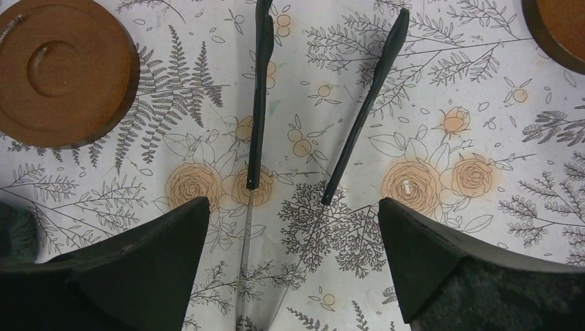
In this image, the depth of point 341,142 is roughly 20.2 cm.
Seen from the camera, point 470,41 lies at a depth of 20.3 cm.
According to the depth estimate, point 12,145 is 21.2 cm from the camera.
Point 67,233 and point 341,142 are 20.0 cm apart.
